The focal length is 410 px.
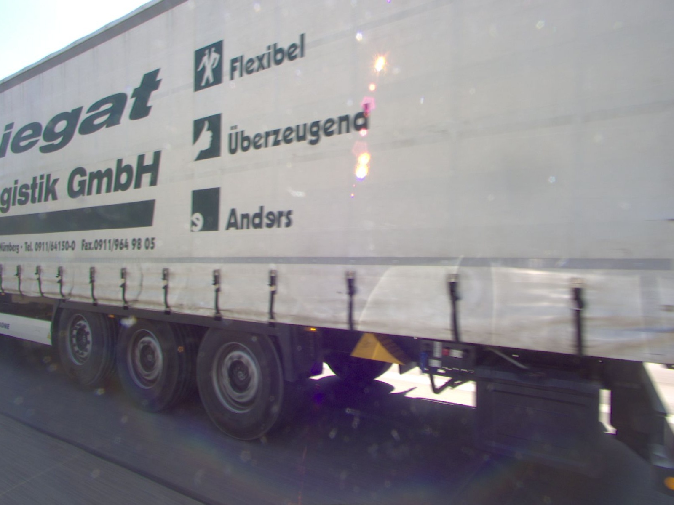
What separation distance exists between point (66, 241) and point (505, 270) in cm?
493

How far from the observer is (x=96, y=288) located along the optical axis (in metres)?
4.60

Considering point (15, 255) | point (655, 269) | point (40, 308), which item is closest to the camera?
point (655, 269)

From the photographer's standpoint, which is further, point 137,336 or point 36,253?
point 36,253

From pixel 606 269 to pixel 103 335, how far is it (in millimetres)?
4872

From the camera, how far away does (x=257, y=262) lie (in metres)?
3.29

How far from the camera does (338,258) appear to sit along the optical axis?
9.29ft

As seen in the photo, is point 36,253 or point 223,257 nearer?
point 223,257

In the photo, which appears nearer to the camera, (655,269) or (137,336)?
(655,269)

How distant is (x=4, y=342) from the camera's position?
7.86 m

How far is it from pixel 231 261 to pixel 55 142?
342 cm

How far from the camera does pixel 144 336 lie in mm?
4501

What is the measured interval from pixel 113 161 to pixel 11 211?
8.30 feet

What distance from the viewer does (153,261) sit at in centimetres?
405

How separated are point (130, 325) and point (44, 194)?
229 centimetres

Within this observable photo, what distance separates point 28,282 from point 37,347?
2.75 meters

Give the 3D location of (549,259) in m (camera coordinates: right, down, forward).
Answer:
(1.11, 0.04, 2.17)

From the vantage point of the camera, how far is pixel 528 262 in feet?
7.21

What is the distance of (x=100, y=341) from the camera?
4.70m

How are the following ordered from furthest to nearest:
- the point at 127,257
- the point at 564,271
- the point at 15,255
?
the point at 15,255 → the point at 127,257 → the point at 564,271

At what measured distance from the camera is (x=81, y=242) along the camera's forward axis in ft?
15.6

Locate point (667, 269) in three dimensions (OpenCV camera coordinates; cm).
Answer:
(151, 8, 189)

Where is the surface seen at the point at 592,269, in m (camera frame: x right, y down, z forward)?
(1.28, 0.08, 2.07)
